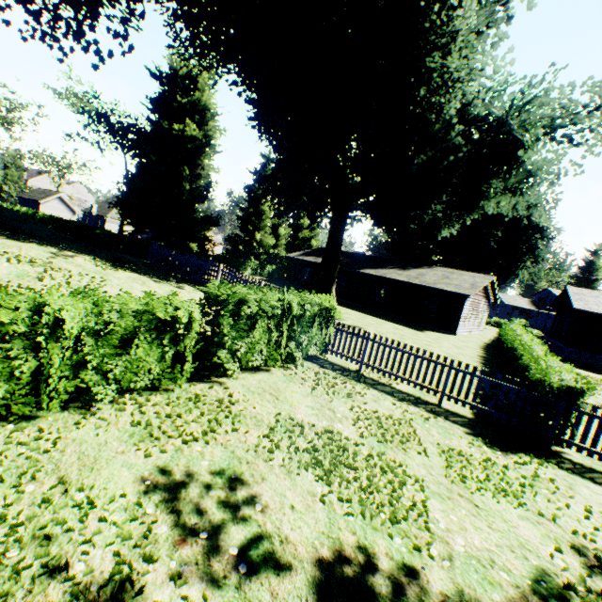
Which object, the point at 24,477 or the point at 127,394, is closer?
the point at 24,477

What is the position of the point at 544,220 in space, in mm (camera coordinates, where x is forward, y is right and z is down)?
(36500, 29485, -9752)

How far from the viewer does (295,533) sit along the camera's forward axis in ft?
11.5

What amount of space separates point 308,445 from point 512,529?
10.5 ft

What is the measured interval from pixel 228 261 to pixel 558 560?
113 feet

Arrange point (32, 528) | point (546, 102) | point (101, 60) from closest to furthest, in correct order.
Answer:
point (32, 528) → point (546, 102) → point (101, 60)

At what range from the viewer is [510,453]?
6691mm

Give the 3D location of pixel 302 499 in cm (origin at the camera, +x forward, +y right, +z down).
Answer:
(406, 2, 267)

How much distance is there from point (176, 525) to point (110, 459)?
1.40 meters

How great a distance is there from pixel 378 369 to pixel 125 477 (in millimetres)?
7551

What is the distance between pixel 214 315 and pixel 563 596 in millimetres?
6662

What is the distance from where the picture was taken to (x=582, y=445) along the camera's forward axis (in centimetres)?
709

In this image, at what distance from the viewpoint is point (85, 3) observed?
46.4 feet

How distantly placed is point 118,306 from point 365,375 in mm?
7405

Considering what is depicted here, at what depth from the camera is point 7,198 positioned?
71562 millimetres

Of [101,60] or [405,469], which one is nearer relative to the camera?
[405,469]

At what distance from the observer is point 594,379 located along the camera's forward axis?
19000 millimetres

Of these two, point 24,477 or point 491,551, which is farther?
point 491,551

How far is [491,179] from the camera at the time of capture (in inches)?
860

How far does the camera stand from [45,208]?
49500 millimetres

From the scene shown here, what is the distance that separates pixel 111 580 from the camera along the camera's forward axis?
265cm

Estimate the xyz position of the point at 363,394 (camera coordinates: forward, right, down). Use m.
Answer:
(7.99, 1.66, 2.48)

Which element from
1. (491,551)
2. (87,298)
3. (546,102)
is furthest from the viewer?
(546,102)
